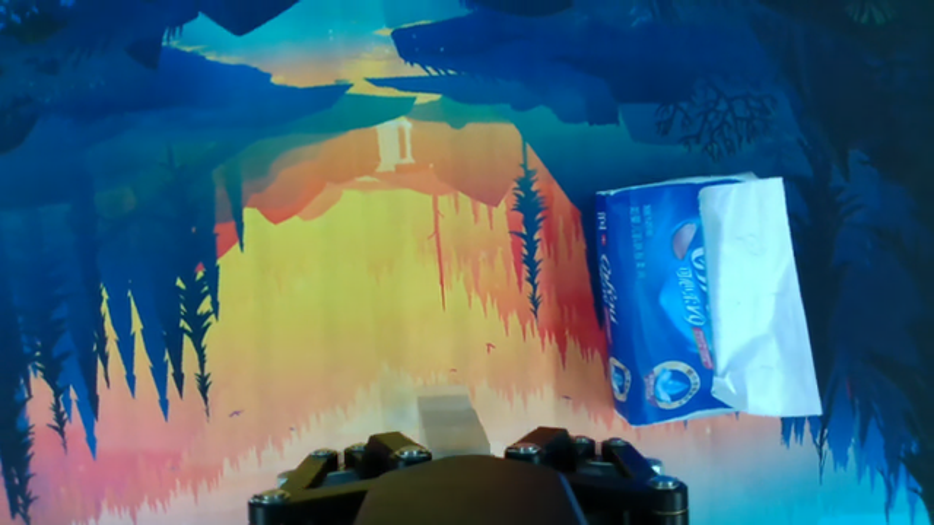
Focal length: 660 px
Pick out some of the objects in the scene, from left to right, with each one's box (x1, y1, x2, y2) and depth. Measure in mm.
blue tissue pack: [597, 178, 740, 426]; 376 mm
white tissue: [699, 178, 822, 417]; 379 mm

